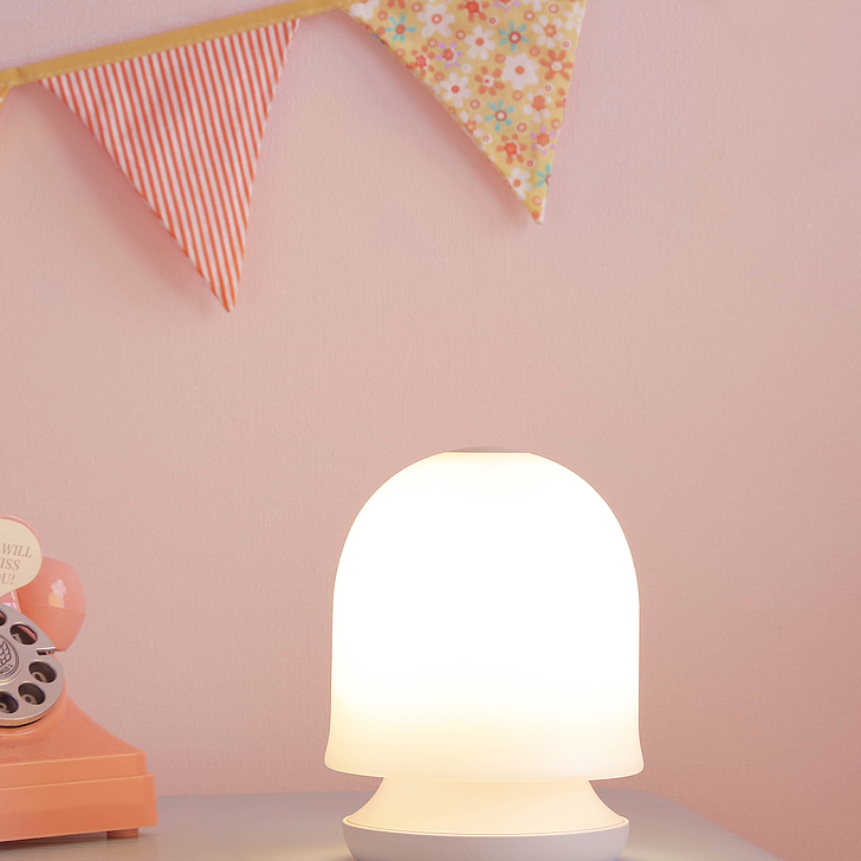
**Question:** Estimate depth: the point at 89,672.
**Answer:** 129.9 cm

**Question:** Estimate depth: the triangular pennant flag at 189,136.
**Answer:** 128.8 cm

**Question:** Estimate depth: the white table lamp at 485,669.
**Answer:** 95.3 cm

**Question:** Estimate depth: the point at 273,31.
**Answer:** 130.1 cm

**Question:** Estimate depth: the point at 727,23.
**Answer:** 133.8 cm

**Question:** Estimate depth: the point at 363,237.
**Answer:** 132.2 cm

